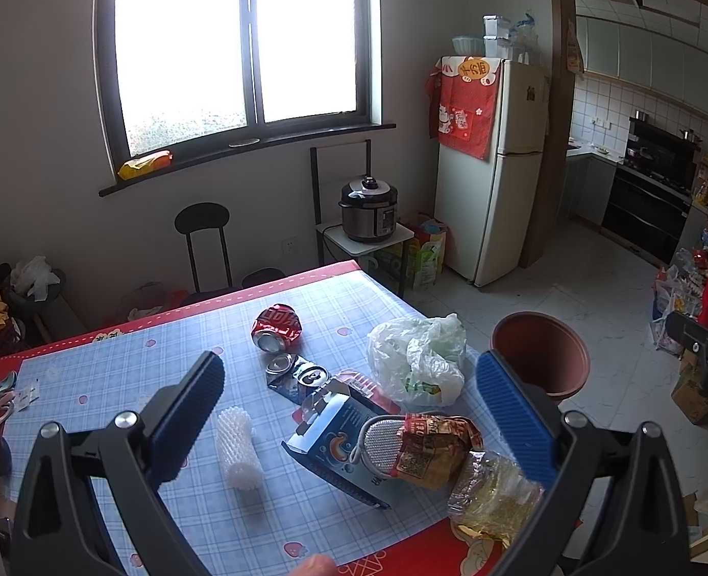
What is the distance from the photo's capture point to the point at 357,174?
1698mm

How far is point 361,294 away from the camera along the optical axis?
2.426 feet

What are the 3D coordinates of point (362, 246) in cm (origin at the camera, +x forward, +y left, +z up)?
(149.9, -3.9, 20.0)

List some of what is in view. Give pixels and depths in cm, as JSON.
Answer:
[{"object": "table", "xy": [112, 374], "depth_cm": 52.5}]

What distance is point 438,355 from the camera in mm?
494

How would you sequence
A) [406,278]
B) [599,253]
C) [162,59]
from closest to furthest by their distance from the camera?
1. [162,59]
2. [406,278]
3. [599,253]

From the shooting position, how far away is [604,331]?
1506 millimetres

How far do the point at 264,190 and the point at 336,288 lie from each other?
93.1 centimetres

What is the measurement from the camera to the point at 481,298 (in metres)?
1.829

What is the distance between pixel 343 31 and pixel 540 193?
1591 millimetres

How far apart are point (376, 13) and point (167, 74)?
1145mm

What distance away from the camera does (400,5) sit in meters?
1.217

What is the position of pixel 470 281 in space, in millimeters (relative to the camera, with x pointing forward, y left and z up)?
(1934, -753, 36)

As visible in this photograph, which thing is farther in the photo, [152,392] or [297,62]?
[297,62]

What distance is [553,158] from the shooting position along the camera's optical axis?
160.7 cm

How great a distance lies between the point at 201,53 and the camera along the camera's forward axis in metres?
1.025

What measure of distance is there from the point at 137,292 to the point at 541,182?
2441mm

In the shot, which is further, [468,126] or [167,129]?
[468,126]
